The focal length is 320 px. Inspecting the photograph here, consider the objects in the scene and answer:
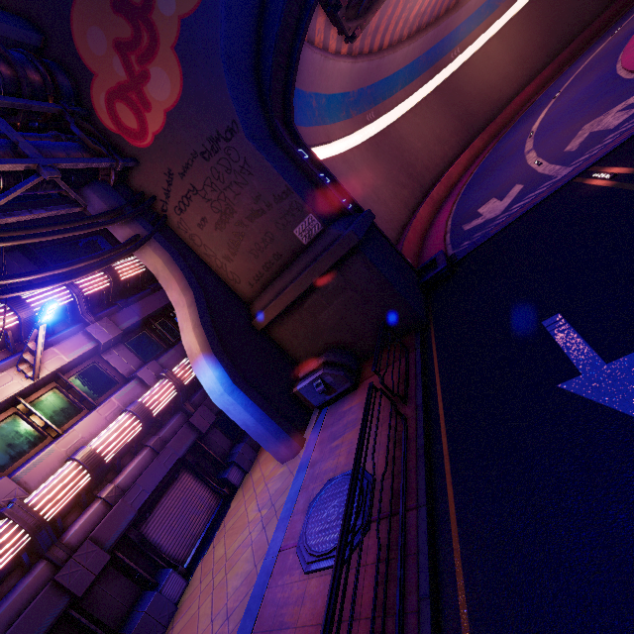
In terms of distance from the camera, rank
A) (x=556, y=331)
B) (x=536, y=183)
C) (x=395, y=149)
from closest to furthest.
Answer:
(x=556, y=331) → (x=536, y=183) → (x=395, y=149)

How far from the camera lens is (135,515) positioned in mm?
8914

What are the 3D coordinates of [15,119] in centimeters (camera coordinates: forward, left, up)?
(966, 919, 602)

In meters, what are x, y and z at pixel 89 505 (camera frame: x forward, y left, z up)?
(8.70, 6.24, -5.18)

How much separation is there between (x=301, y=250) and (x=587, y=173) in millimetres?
9864

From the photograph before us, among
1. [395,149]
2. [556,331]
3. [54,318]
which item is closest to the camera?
[556,331]

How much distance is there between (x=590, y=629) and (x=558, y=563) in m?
0.59

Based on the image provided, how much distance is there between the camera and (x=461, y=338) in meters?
8.59

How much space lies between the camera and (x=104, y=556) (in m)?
7.92

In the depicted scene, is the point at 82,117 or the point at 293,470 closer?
the point at 293,470

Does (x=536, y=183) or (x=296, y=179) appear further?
(x=536, y=183)

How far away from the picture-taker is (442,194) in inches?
1032

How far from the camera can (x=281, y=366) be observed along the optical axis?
1204 centimetres

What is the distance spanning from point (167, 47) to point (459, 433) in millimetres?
12987

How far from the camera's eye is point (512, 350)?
676 cm

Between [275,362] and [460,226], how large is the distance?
12.5 metres

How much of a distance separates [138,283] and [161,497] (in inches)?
337

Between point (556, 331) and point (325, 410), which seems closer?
point (556, 331)

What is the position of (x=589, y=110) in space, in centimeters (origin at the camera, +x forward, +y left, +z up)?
(1580, -1360, 1029)

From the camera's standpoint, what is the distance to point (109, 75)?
1026cm

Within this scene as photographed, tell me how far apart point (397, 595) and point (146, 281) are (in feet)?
46.6

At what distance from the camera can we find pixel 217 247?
471 inches

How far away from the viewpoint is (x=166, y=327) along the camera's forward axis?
46.2ft
